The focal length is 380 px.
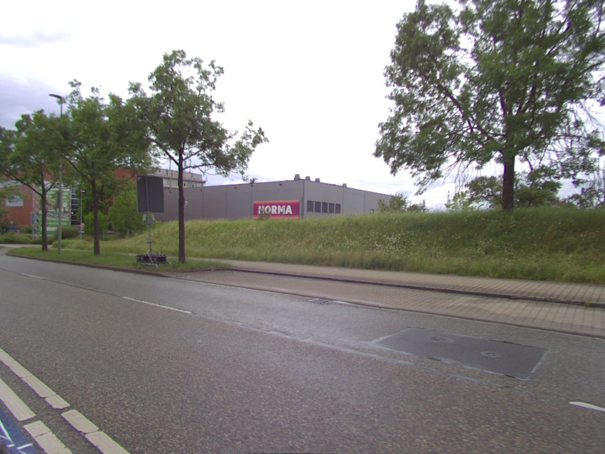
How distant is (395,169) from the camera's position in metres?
18.5

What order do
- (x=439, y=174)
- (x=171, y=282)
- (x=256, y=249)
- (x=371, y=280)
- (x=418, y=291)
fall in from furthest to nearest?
1. (x=256, y=249)
2. (x=439, y=174)
3. (x=171, y=282)
4. (x=371, y=280)
5. (x=418, y=291)

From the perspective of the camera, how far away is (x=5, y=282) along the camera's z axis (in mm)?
12608

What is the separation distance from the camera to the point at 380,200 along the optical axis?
53.8 m

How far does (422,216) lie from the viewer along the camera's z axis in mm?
19259

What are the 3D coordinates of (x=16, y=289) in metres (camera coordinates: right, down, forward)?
(-8.36, 1.80, 10.85)

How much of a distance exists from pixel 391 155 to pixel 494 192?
35.8 metres

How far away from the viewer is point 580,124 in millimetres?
13527

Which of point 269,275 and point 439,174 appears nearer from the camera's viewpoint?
point 269,275

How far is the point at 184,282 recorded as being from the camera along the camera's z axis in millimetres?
13006

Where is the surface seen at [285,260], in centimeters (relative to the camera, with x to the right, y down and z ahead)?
(-81, 153, 1770)

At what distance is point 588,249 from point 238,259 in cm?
1488

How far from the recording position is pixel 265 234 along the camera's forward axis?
24556 mm

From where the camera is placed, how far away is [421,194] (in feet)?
61.8

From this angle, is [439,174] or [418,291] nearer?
[418,291]

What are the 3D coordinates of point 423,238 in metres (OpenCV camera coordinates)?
(5.44, 0.48, 17.14)

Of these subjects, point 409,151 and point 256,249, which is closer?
point 409,151

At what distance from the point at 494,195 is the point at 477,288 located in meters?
44.0

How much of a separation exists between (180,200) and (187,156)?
6.09 ft

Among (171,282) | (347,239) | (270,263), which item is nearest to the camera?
(171,282)

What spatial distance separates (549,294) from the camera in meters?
9.11

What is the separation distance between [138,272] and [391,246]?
1102cm

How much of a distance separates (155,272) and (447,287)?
35.9 feet
